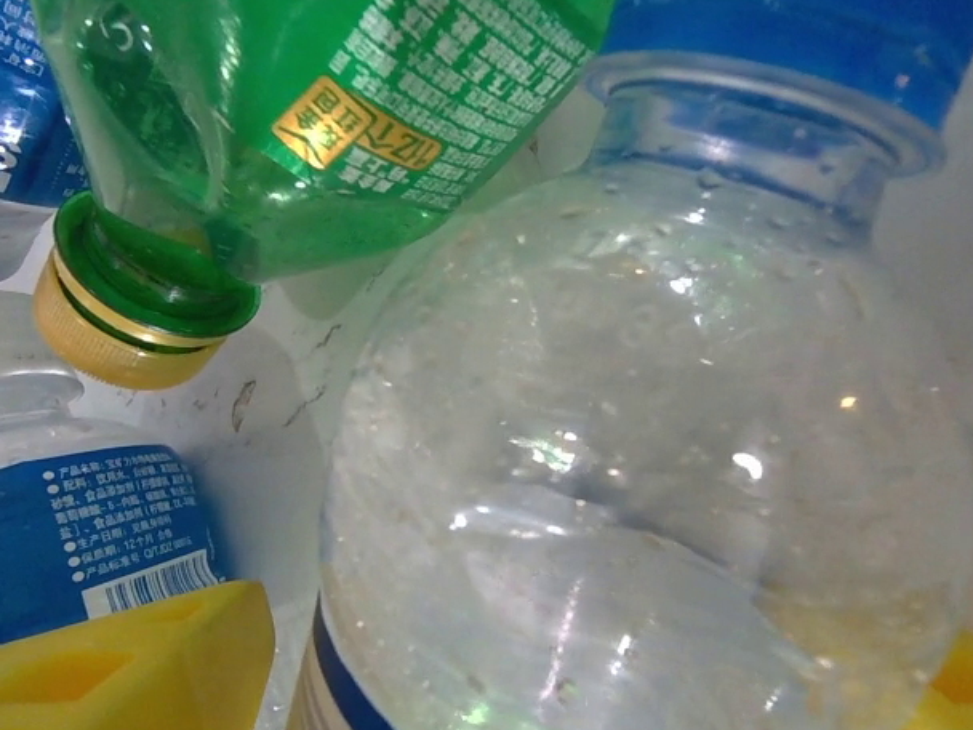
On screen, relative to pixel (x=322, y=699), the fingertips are higher.
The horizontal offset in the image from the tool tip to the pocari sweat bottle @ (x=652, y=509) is 1.5 cm to the right.
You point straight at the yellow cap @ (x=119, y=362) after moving 6.2 cm to the left and 3.2 cm up.
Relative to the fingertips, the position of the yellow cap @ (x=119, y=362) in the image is higher.
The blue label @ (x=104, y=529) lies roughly 8.2 cm from the fingertips.
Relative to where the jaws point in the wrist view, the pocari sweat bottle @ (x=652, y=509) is 3.0 cm up.
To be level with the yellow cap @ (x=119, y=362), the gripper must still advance 2.0 cm.
